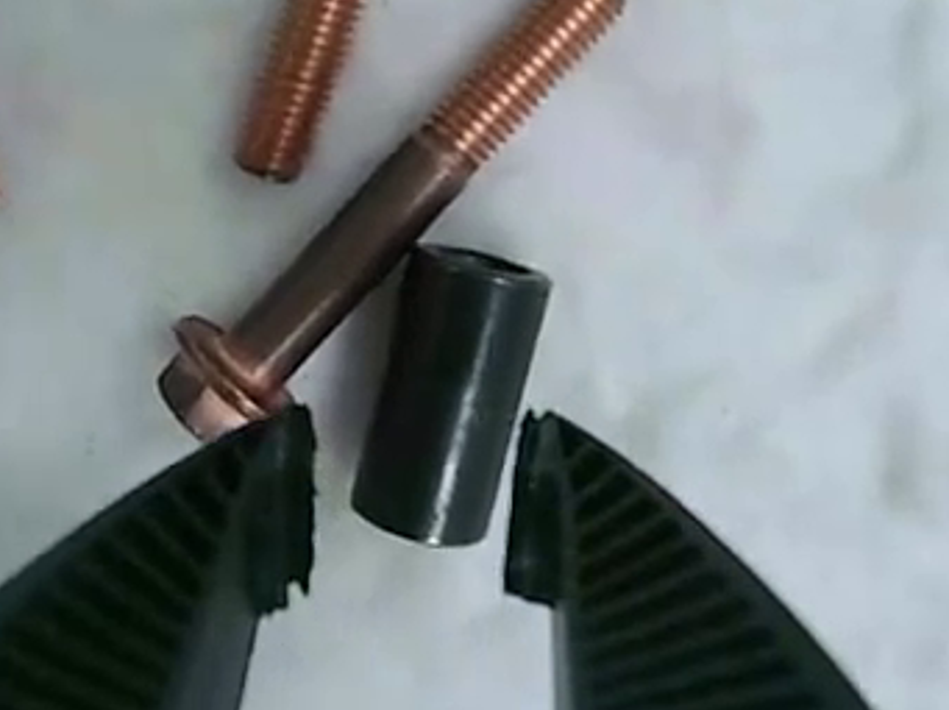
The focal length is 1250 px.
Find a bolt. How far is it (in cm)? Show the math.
Location: (224, 380)
Opposite edges: (176, 416), (623, 5)
Apparent span = sqrt((623 - 176)^2 + (416 - 5)^2) = 607 px
Actual span ≈ 7.5 cm
Depth = focal length * actual span / apparent span = 1250 * 7.5 / 607 = 15.4 cm
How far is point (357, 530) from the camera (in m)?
0.170
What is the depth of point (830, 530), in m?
0.164
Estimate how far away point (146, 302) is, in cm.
16.7
